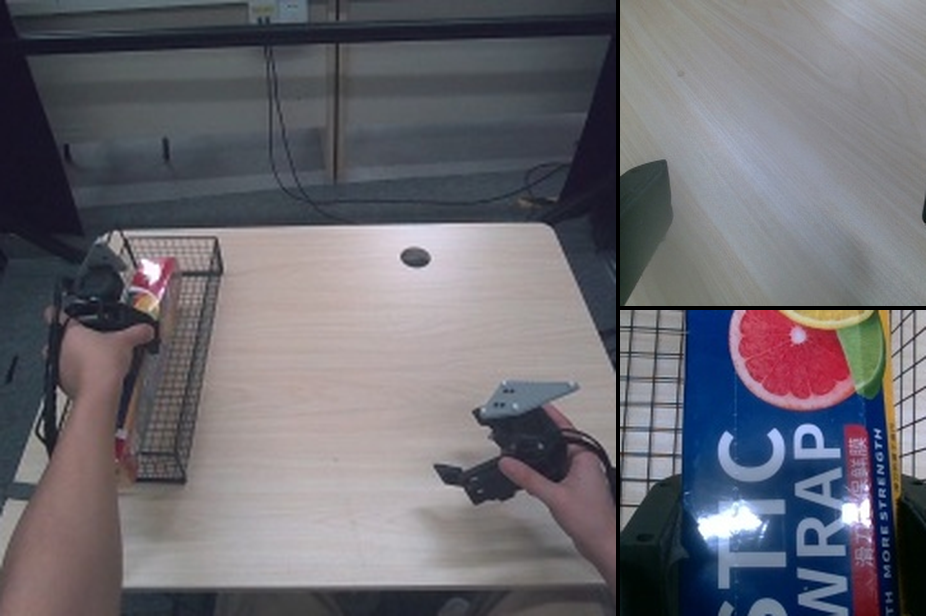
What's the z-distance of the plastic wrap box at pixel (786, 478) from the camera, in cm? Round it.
Maybe 8 cm.

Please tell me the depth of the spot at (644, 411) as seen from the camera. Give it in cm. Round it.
About 20 cm from the camera.

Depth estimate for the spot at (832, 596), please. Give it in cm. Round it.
Around 8 cm.

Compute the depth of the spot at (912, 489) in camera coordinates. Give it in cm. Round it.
Roughly 9 cm from the viewpoint.

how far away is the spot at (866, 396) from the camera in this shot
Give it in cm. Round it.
The depth is 9 cm.

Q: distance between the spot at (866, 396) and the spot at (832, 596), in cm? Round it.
Roughly 4 cm in a straight line.

